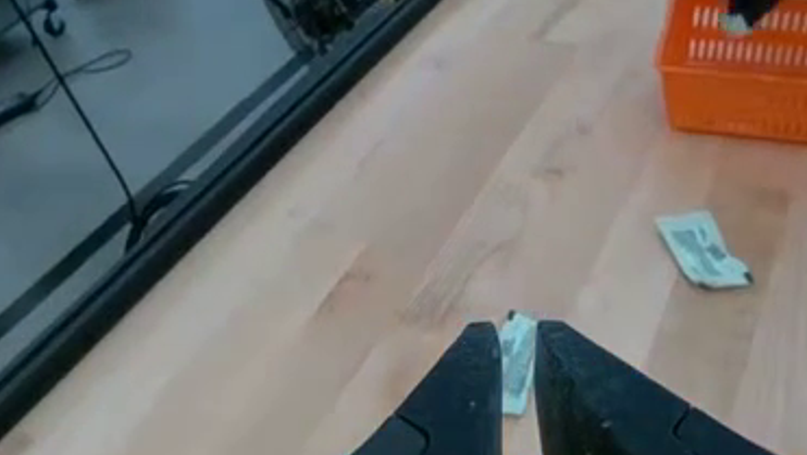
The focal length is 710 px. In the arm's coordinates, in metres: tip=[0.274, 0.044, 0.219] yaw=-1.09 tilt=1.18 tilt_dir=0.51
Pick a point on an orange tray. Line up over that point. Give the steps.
Orange tray: at (803, 81)
Where the gripper would land: below the picture
Offset right in the picture ≈ 0.202 m
Offset up in the picture ≈ 0.312 m
Picture right, in the arm's axes = (cos(yaw), sin(yaw)) = (cos(-1.09), sin(-1.09)) = (0.462, -0.887)
Picture up, in the arm's axes = (-sin(yaw), cos(yaw)) = (0.887, 0.462)
Move = offset right × picture right + offset up × picture up = 0.202 × (0.462, -0.887) + 0.312 × (0.887, 0.462) = (0.370, -0.035) m
New position = tip + move = (0.274, 0.044) + (0.370, -0.035) = (0.644, 0.009) m
Length of the move = √(0.370² + (-0.035)²) = 0.372 m
Lined up before moving (within 0.02 m)? 0.372 ≥ 0.02, so no
